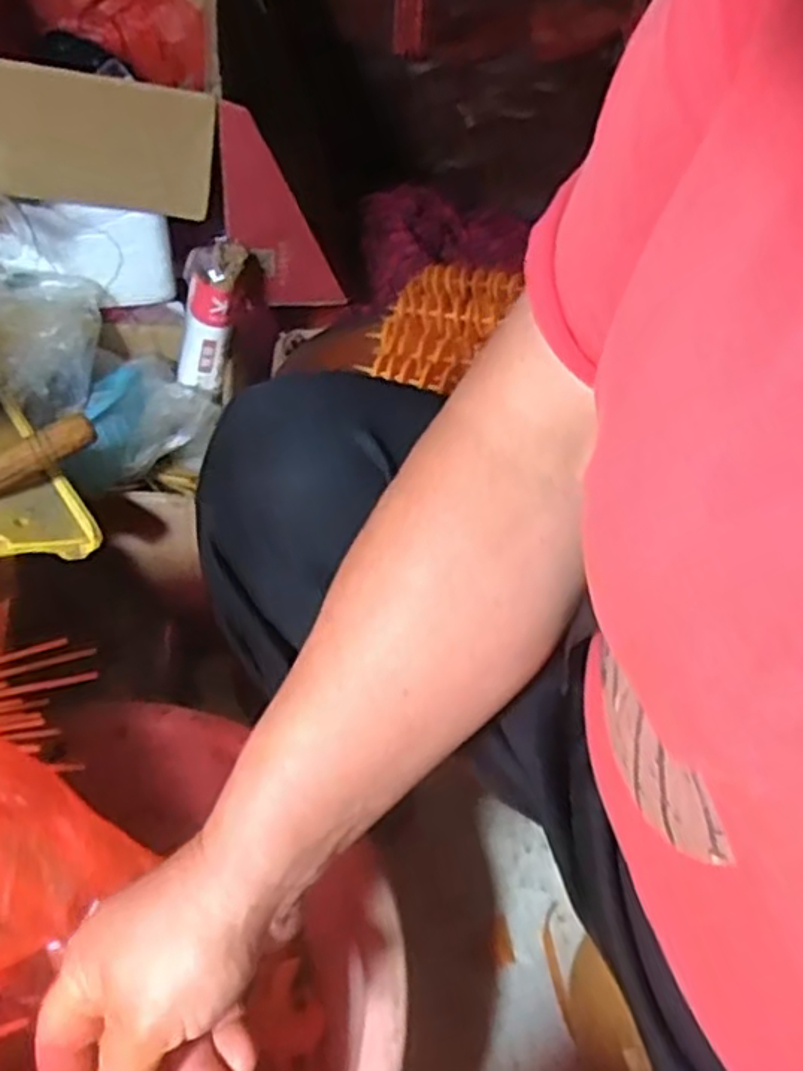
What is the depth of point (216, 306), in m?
0.799
